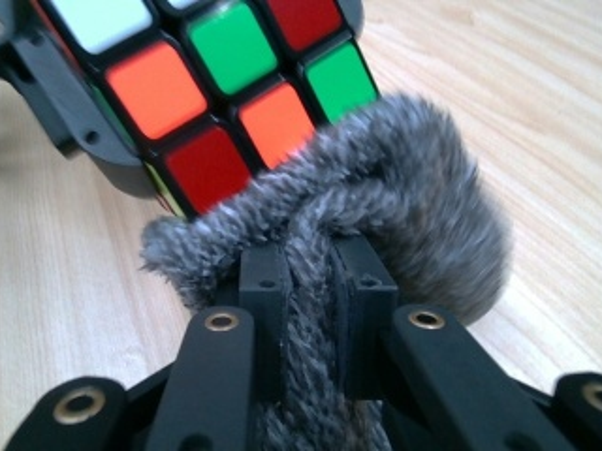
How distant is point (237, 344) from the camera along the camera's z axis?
6.2 cm

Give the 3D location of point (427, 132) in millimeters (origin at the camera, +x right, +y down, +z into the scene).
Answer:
(29, -21, 97)

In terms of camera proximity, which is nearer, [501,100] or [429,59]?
[501,100]

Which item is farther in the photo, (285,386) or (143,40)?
(143,40)

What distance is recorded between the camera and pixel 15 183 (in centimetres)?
24.8

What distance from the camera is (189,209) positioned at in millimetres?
107

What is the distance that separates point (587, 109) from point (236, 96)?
0.27 m

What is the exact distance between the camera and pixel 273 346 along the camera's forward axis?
7.5 centimetres

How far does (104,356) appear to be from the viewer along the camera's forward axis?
0.588 ft

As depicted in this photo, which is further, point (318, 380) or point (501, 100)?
point (501, 100)

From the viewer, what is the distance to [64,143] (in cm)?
8.8

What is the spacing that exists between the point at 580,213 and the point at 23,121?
14.55 inches

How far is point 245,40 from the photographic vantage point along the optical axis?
0.11 meters

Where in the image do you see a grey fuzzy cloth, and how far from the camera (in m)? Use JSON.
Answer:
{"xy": [394, 177], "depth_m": 0.096}

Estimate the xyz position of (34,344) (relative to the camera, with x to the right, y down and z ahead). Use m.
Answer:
(-0.126, 0.057, 0.182)

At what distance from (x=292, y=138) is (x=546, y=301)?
0.497ft

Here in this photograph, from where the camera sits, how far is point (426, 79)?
1.021ft
